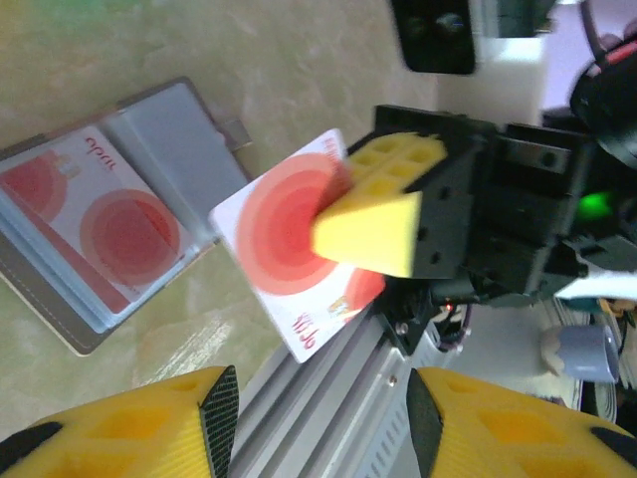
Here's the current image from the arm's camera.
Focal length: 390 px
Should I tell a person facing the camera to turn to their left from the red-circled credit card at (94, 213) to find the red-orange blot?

yes

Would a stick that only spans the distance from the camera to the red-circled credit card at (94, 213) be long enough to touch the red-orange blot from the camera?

yes

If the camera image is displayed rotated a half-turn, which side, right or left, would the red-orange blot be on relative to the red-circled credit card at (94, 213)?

left

